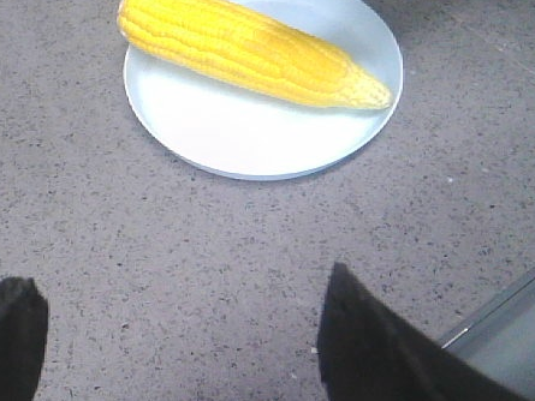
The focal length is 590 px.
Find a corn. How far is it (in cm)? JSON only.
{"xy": [214, 36], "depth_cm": 36.5}
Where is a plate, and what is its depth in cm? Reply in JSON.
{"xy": [236, 132], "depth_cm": 38.0}
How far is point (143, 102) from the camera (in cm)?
38.9
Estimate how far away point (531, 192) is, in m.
0.349
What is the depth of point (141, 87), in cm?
39.7
